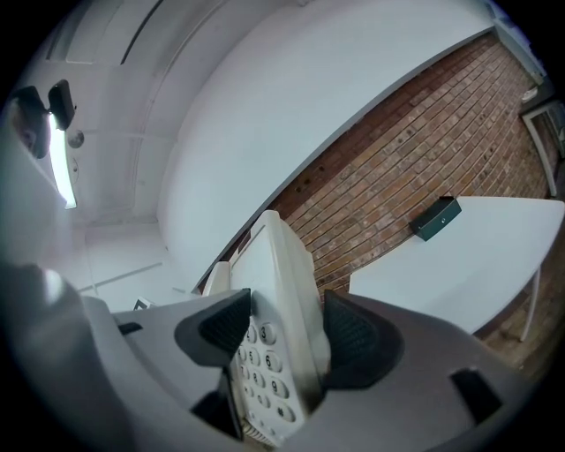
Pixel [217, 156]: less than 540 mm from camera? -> no
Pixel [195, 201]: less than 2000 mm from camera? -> yes
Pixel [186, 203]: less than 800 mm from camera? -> no
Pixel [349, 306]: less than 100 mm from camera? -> yes
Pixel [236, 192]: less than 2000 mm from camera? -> yes
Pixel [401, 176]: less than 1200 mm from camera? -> yes
